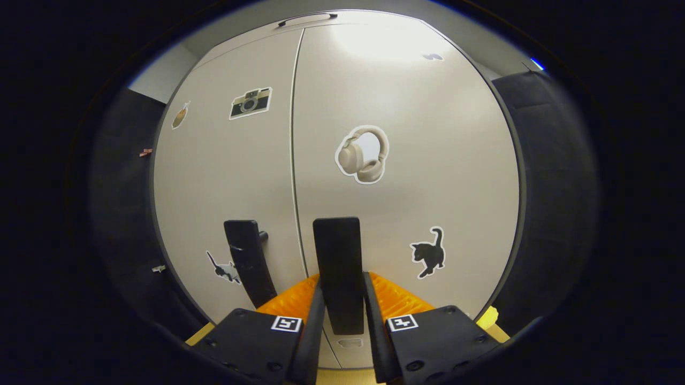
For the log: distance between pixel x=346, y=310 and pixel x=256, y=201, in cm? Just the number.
13
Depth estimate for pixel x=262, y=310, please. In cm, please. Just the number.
7
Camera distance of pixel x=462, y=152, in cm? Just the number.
13
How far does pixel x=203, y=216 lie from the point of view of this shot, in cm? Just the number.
14
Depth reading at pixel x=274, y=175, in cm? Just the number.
14
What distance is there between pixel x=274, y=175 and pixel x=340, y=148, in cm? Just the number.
6
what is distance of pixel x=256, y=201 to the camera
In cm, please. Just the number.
14
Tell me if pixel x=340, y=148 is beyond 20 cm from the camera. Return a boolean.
false
